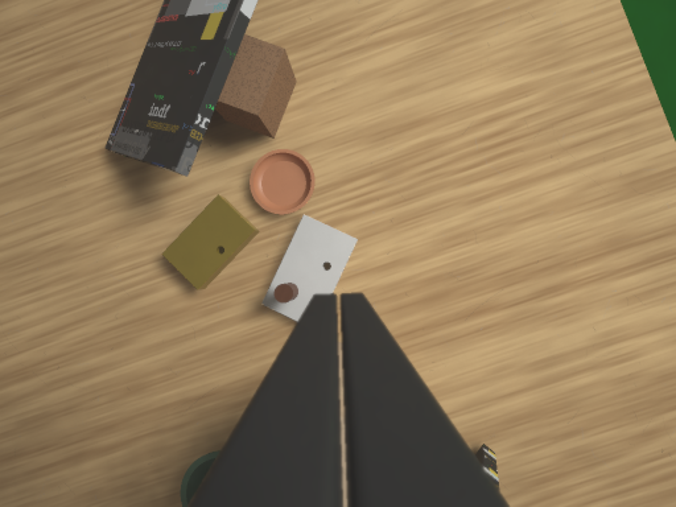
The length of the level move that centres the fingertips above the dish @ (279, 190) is 10 cm.
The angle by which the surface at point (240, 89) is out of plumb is 90 degrees.
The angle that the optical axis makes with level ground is 86 degrees.
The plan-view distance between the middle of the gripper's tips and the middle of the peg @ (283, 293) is 5 cm.
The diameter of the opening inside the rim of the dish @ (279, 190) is 5 cm.
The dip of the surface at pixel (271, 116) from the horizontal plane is 90 degrees.
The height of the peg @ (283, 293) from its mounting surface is 3 cm.
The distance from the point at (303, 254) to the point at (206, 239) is 8 cm.
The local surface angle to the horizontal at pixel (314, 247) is 0 degrees.
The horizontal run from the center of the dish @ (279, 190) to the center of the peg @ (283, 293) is 9 cm.
